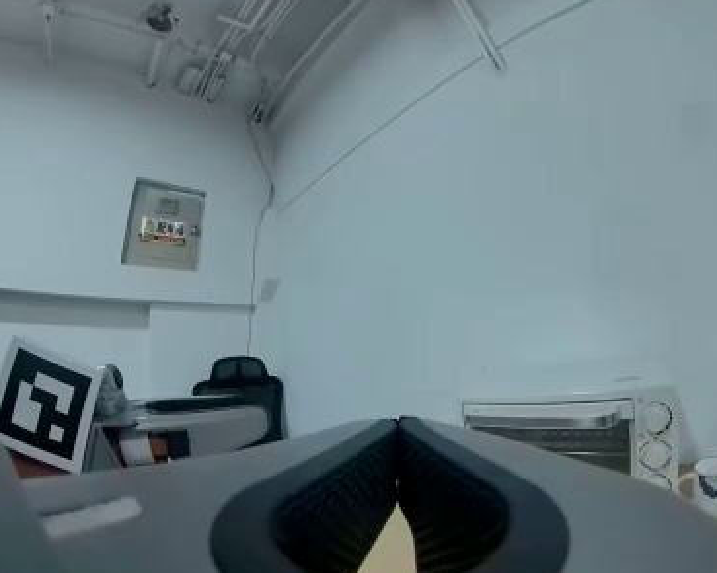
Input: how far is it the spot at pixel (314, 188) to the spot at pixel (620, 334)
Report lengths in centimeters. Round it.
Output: 158 cm
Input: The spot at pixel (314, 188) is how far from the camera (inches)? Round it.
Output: 65 in
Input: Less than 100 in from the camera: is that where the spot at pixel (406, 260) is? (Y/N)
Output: Y
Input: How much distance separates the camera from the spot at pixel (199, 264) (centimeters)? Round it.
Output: 176 cm
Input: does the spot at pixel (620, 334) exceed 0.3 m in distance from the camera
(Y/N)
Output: Y
